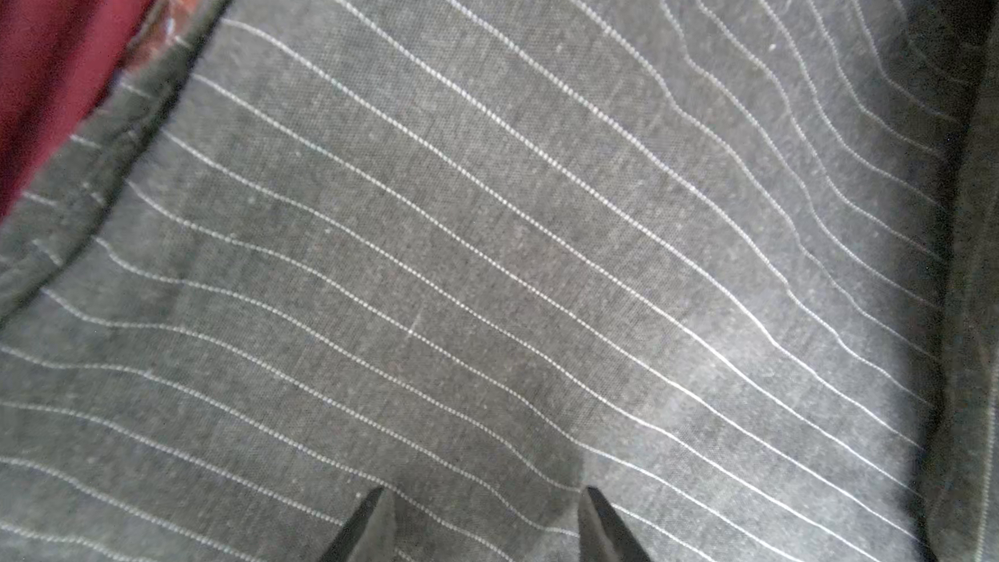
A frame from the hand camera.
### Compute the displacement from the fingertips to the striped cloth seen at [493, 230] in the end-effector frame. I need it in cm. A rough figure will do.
0 right, then 6 up, then 3 forward

